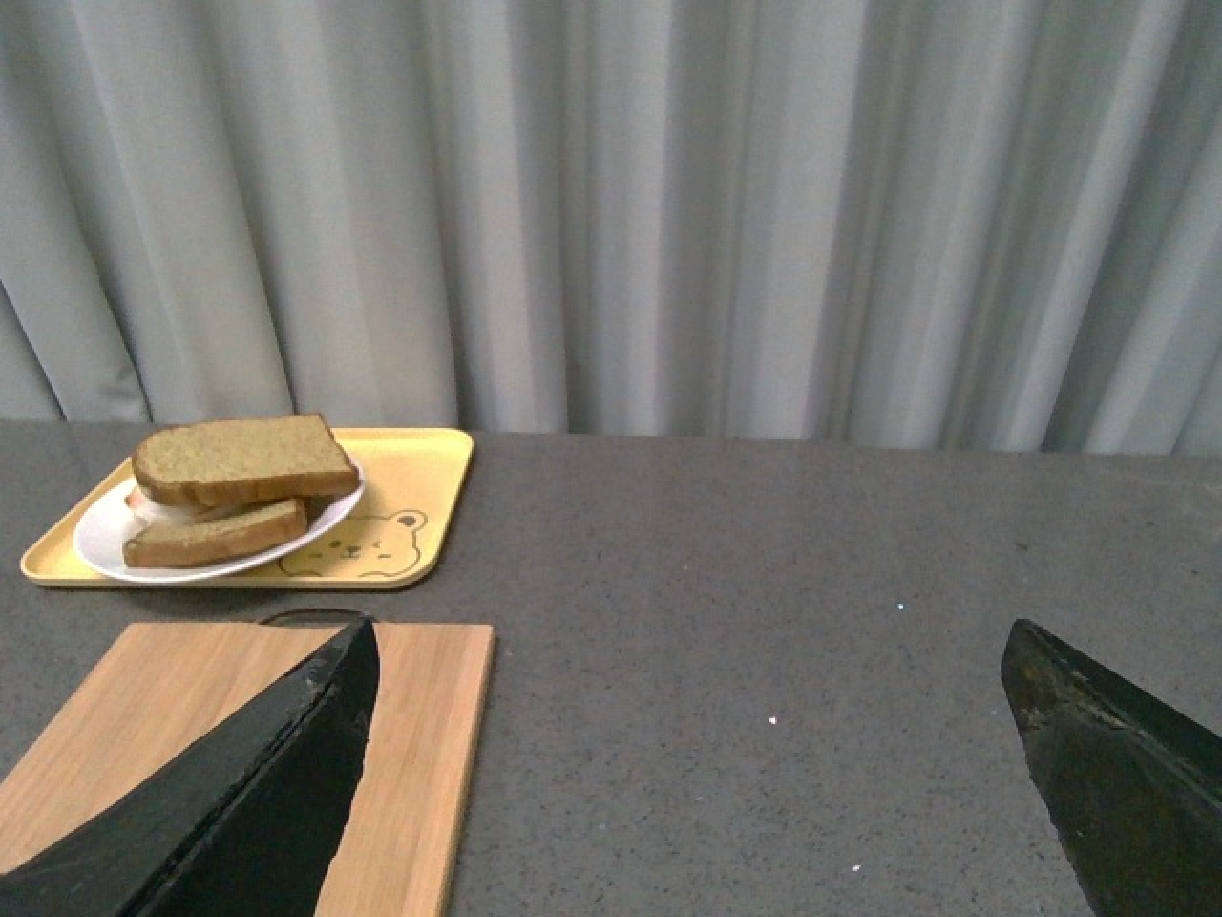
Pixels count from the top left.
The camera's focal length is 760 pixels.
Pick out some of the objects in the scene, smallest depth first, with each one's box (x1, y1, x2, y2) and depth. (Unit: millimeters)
- wooden cutting board: [0, 623, 493, 917]; 450 mm
- bread slice: [122, 499, 309, 567]; 538 mm
- bread slice: [132, 413, 359, 506]; 562 mm
- white plate: [73, 460, 367, 585]; 574 mm
- yellow tray: [21, 428, 474, 590]; 608 mm
- gray curtain: [0, 0, 1222, 455]; 658 mm

